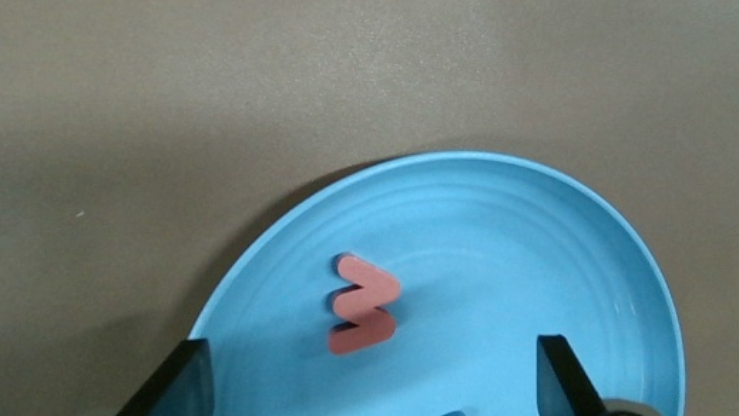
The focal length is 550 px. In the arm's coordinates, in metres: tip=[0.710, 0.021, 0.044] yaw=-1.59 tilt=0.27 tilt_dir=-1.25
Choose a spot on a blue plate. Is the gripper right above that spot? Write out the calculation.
Blue plate: pixel (504, 254)
Where the gripper would land: (354, 304)
Error right in the picture ~ 0.062 m
Error up in the picture ~ 0.013 m
Picture right, in the arm's axes = (cos(yaw), sin(yaw)) = (cos(-1.59), sin(-1.59)) = (-0.019, -1.000)
Picture up, in the arm's axes = (-sin(yaw), cos(yaw)) = (1.000, -0.019)
Move = error right * picture right + error up * picture up = 0.062 * (-0.019, -1.000) + 0.013 * (1.000, -0.019) = (0.012, -0.062) m
Target = tip + move = (0.710, 0.021) + (0.012, -0.062) = (0.722, -0.041) m
Distance to move = sqrt(0.012**2 + (-0.062)**2) = 0.063 m
Lined up (within 0.02 m)? 0.063 >= 0.02, so no
